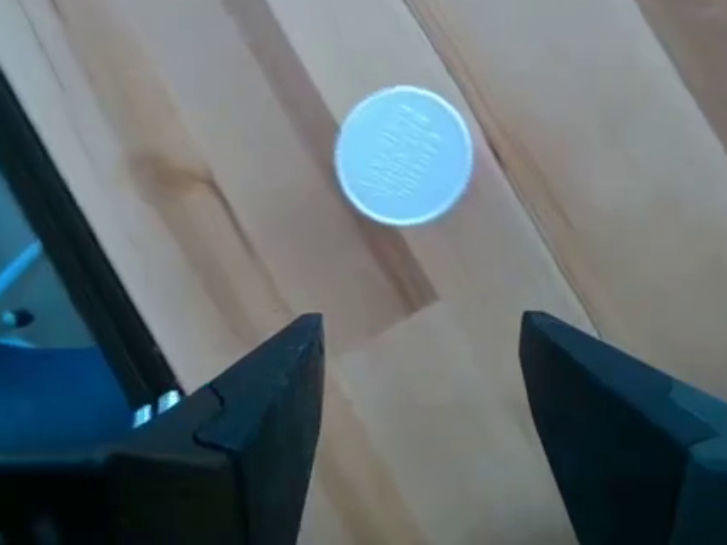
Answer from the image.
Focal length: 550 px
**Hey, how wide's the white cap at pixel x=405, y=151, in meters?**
0.027m

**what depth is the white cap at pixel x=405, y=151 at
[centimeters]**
10.6cm

